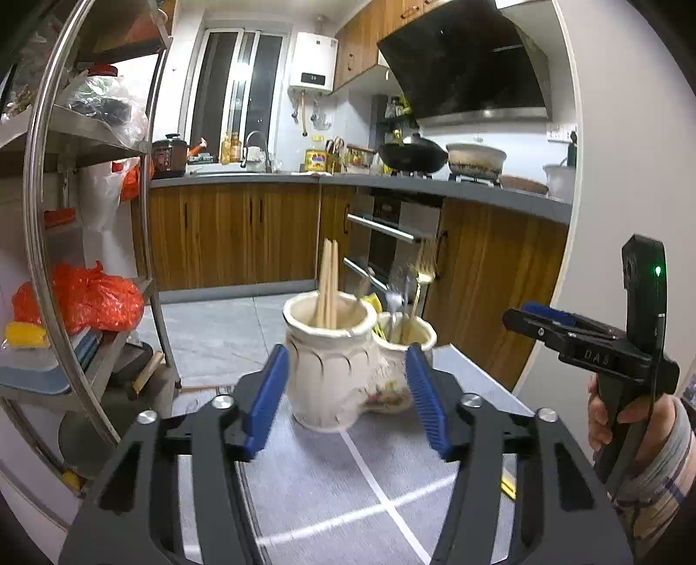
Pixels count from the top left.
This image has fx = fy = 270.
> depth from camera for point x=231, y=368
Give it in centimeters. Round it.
Estimated at 105cm.
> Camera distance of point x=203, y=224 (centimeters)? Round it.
Looks like 140cm.
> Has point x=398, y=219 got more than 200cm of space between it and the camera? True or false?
false
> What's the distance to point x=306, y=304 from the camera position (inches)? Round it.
It's about 11in away.
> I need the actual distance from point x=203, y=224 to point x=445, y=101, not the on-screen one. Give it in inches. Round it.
They're about 61in apart.
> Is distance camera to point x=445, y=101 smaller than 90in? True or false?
true
